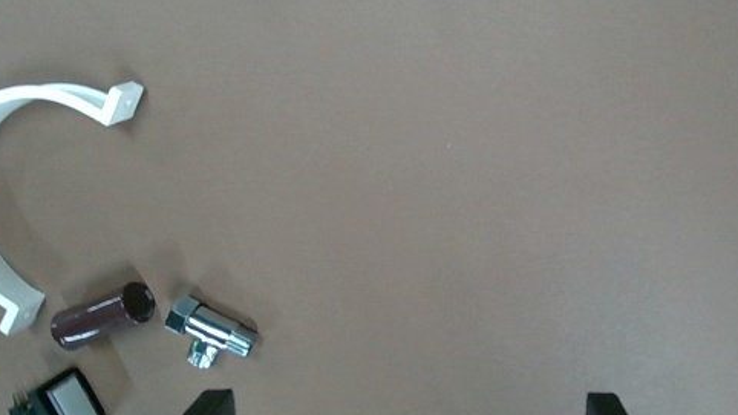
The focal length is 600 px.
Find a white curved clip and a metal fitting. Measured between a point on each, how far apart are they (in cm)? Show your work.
White curved clip: at (114, 106), depth ≈ 36.4 cm
Metal fitting: at (216, 333), depth ≈ 39.8 cm
Difference across the image ≈ 15.6 cm
Depth difference = 39.8 − 36.4 = 3.4 cm
Straight-line distance = √(difference across the image² + depth difference²) = √(15.6² + 3.4²) = 16.0 cm
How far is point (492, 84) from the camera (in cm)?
36.3
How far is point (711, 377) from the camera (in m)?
0.390
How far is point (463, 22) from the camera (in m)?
0.357
